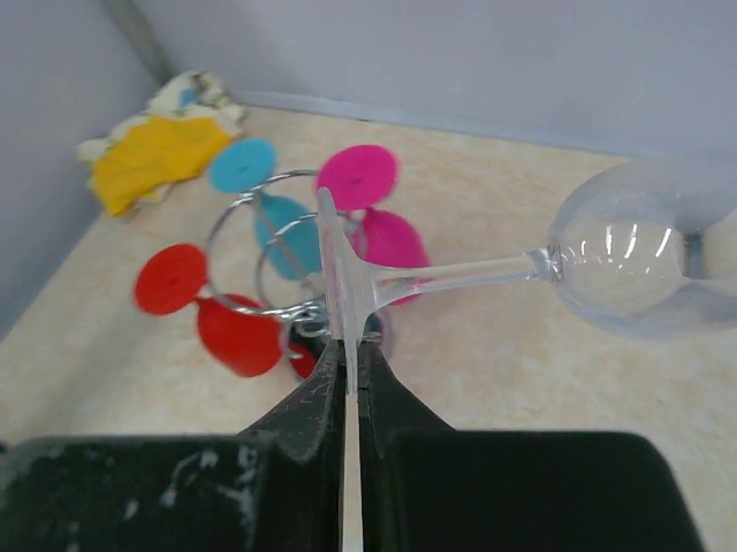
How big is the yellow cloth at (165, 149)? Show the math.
Real span ≈ 24.7 cm
Opposite edges: (92, 187), (216, 124)
Apparent span = √((216 − 92)² + (187 − 124)²) = 139 px
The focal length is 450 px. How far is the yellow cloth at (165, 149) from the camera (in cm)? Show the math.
Depth = focal length × real span / apparent span = 450 × 24.7 / 139 = 80.0 cm
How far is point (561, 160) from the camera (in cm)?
67.1
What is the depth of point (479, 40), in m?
0.616
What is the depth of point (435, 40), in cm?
64.4
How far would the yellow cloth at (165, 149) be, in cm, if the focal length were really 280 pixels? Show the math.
Depth = focal length × real span / apparent span = 280 × 24.7 / 139 = 49.8 cm
